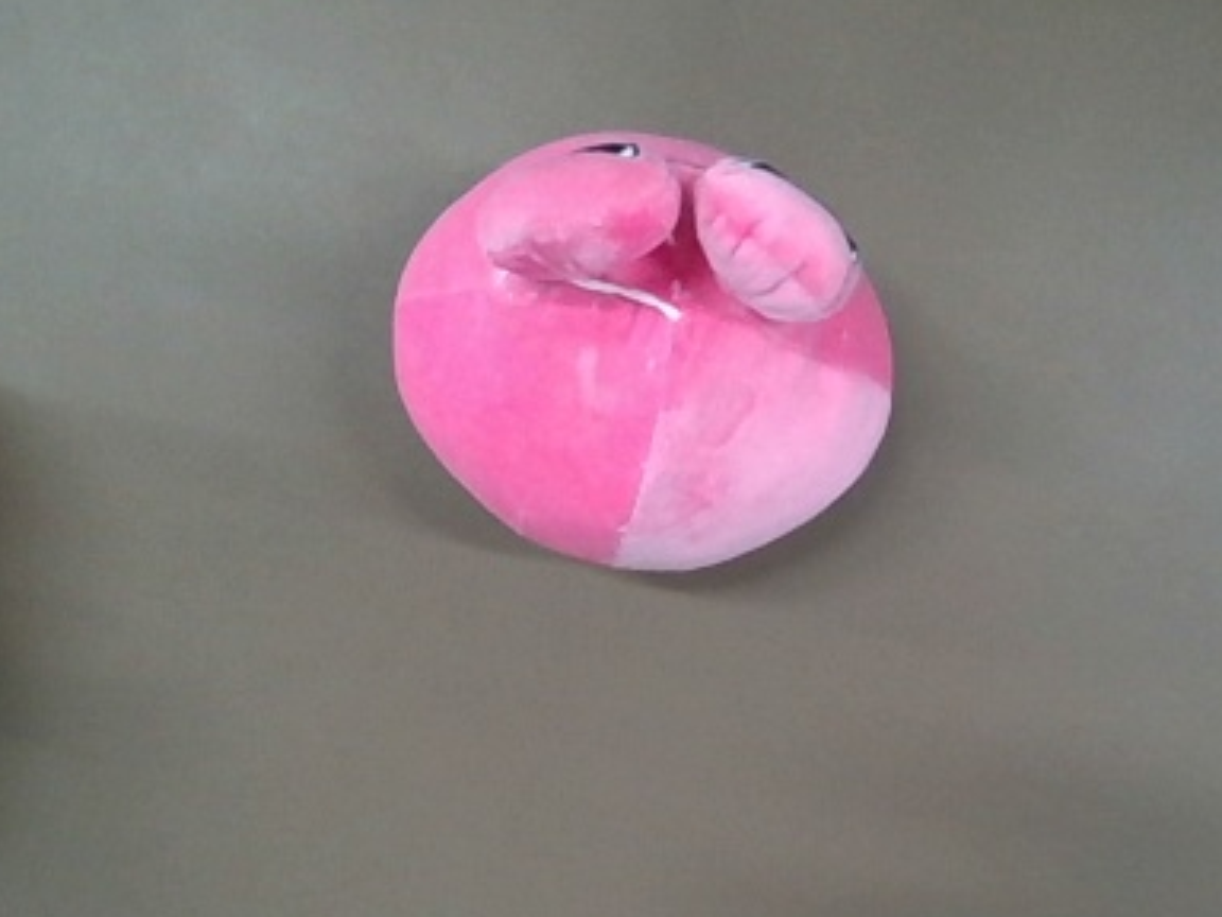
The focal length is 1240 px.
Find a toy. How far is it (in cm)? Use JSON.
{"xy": [644, 326], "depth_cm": 40.0}
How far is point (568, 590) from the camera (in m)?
0.557
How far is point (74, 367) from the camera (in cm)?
53.5
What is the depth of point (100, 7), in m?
0.507
